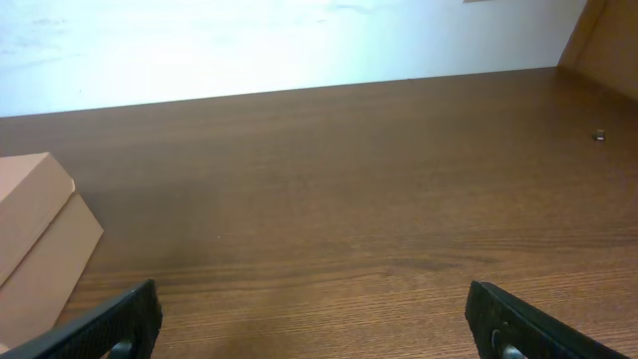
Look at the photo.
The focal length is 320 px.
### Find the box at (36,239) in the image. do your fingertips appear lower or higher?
Lower.

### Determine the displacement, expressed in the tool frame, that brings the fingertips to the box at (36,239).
Left 215 mm; down 74 mm; forward 130 mm.

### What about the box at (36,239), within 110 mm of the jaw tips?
No.

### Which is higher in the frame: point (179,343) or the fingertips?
The fingertips.

